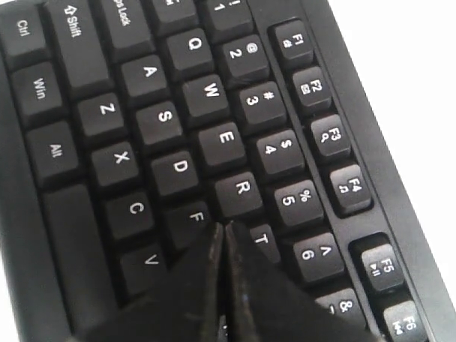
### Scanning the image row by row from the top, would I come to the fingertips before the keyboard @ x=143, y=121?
No

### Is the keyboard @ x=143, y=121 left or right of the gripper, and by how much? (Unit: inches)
1.1in left

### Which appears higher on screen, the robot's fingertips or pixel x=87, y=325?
The robot's fingertips

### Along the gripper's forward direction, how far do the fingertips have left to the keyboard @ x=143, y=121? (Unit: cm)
About 2.9cm

